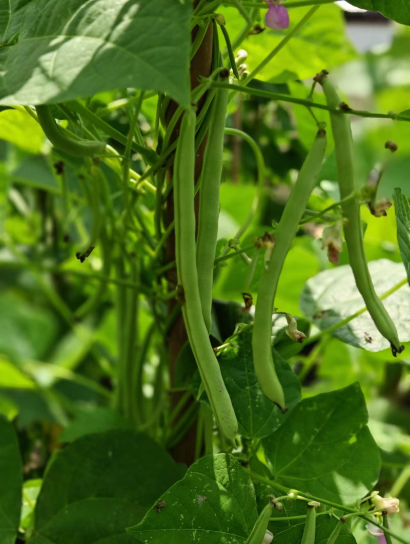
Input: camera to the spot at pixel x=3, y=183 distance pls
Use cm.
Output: Around 73.5 centimeters.
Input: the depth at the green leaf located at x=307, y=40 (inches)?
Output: Approximately 24.3 inches.
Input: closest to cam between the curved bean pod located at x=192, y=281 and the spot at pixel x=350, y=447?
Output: I'd say the curved bean pod located at x=192, y=281.
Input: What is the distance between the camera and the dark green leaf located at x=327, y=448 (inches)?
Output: The dark green leaf located at x=327, y=448 sits about 18.2 inches away.
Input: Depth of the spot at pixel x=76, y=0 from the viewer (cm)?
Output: 37.3 centimeters, roughly.
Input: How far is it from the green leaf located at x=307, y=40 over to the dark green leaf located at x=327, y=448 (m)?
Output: Roughly 0.291 meters.
